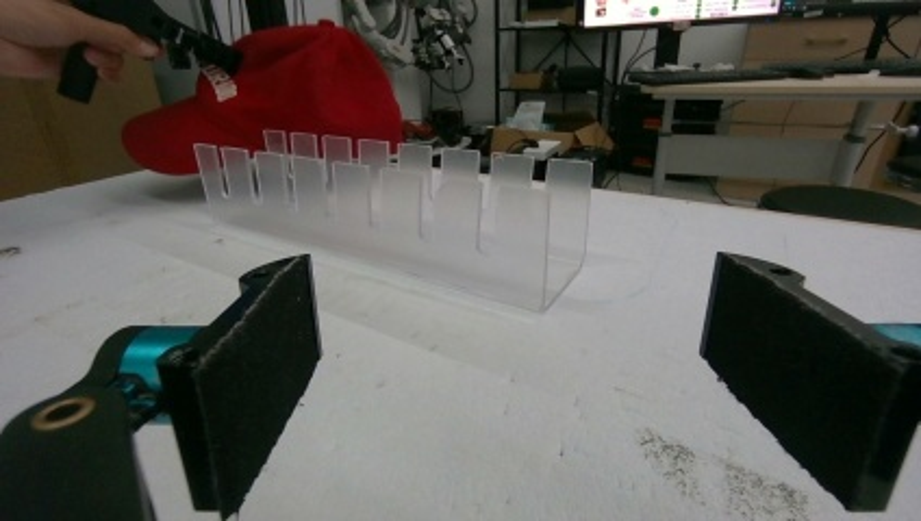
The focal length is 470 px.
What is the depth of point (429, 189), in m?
0.26
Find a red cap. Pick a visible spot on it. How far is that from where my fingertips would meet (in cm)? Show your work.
Where the fingertips would meet: at (497, 287), depth ~ 11.2 cm
Red cap: at (311, 81), depth ~ 44.0 cm
Ahead = object depth - fingertip depth = 44.0 - 11.2 = 32.8 cm
Right of the fingertips ~ -14.7 cm
Down from the fingertips ~ -17.3 cm
Straight-line distance = sqrt(ahead**2 + right**2 + down**2) = sqrt(32.8**2 + (-14.7)**2 + (-17.3)**2) = 39.9 cm
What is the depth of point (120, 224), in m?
0.40
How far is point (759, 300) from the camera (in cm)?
8.4
